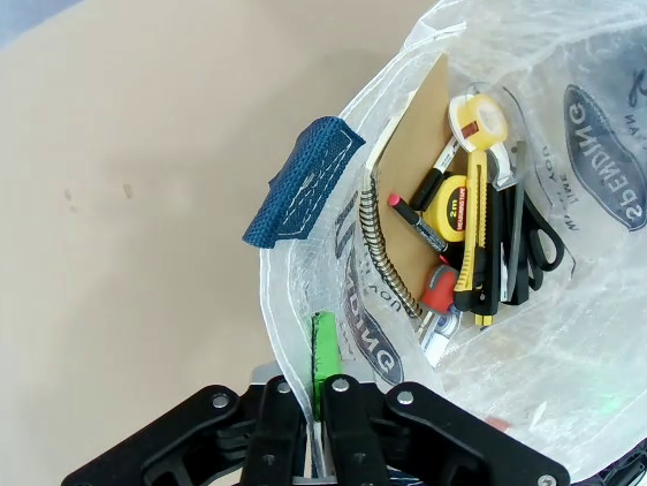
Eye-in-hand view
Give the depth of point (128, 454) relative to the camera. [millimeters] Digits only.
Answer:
80
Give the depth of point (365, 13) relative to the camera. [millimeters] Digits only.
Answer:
350
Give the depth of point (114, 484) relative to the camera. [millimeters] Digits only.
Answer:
71
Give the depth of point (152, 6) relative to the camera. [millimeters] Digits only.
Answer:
314
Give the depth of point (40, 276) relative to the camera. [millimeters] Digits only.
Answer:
327
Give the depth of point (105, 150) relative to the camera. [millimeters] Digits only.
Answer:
325
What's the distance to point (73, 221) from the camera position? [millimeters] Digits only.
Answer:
327
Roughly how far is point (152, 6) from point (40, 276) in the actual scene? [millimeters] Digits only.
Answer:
270
